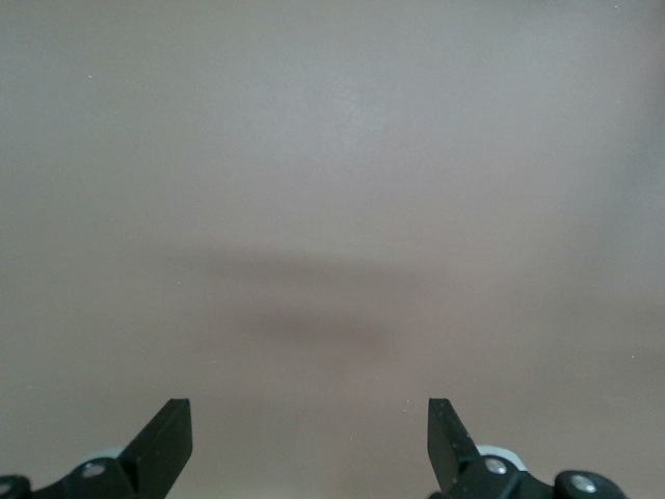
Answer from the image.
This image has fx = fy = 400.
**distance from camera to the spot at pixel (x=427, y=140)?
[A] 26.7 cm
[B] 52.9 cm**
[B] 52.9 cm

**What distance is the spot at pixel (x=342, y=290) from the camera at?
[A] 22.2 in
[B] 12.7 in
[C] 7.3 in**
[A] 22.2 in

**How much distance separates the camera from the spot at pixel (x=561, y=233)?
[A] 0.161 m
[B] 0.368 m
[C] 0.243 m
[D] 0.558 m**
[D] 0.558 m

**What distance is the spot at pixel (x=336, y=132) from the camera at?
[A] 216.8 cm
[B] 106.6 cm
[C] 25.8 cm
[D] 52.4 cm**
[D] 52.4 cm

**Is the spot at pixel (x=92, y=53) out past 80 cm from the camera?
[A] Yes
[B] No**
[B] No

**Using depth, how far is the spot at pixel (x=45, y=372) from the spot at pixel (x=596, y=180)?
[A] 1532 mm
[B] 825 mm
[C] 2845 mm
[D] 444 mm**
[B] 825 mm

